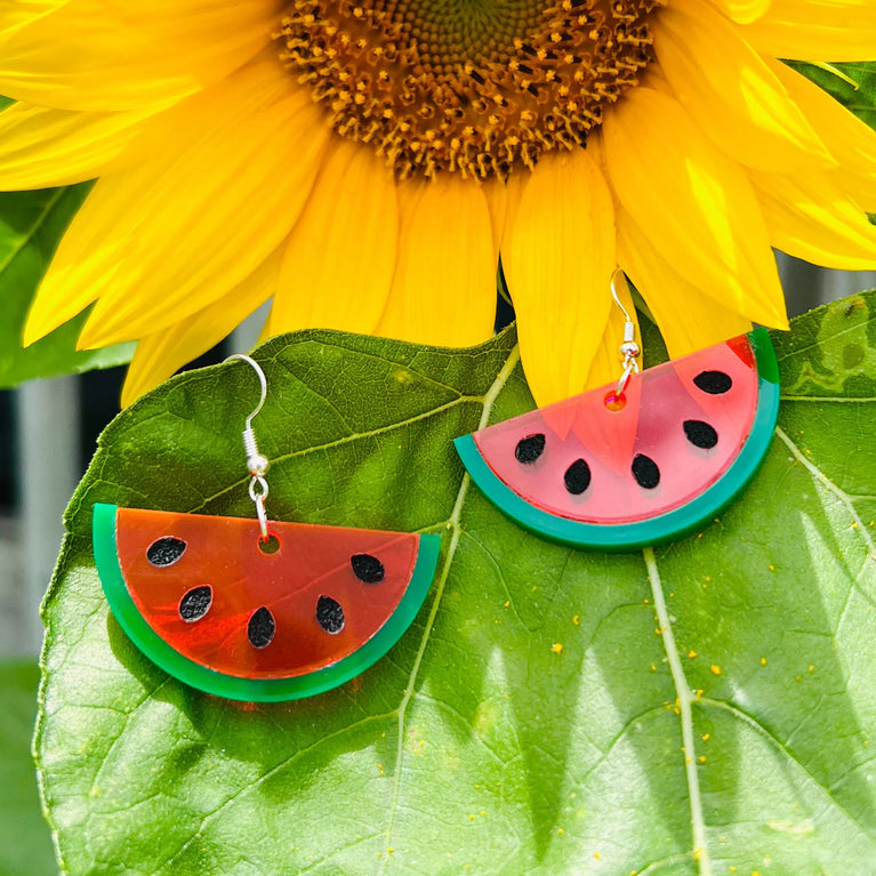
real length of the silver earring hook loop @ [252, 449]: 2.4 cm
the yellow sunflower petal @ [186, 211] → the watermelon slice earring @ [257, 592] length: 5.5 cm
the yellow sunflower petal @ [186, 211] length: 5.1 cm
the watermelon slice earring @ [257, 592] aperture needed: 4.2 cm
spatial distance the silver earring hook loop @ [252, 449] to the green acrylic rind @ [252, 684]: 3.0 cm
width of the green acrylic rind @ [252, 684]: 3.6 cm
